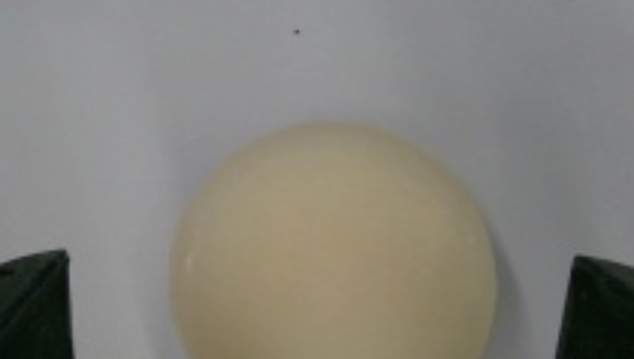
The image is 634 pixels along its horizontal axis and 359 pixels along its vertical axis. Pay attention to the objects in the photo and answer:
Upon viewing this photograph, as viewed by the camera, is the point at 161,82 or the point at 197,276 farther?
the point at 161,82

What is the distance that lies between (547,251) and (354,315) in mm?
64

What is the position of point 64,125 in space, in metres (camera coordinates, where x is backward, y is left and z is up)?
(-0.168, 0.066, 0.014)

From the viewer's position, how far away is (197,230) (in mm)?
133

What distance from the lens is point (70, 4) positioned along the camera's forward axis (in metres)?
0.176

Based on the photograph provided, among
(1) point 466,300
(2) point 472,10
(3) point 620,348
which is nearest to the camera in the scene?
(3) point 620,348

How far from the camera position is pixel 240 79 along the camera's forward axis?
0.565 ft

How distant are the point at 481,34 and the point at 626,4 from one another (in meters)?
0.037

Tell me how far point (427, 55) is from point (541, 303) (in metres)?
0.068

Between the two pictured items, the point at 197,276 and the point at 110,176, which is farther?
the point at 110,176

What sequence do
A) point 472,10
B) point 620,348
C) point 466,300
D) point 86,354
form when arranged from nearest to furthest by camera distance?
point 620,348 → point 466,300 → point 86,354 → point 472,10

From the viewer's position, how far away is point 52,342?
0.077m

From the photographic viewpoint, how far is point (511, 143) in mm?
170

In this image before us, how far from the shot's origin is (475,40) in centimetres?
17.6

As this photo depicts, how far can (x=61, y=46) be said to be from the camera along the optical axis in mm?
173

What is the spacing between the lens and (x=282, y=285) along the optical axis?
124 mm

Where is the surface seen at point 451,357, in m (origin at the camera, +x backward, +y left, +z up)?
(-0.124, -0.025, -0.033)

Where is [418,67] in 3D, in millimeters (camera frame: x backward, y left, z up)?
(-174, -25, 28)

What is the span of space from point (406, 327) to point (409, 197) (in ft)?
0.083

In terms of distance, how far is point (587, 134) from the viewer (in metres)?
0.172

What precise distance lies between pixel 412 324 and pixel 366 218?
2.2 centimetres

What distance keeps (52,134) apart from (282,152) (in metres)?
0.069

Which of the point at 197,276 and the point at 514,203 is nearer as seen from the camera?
the point at 197,276
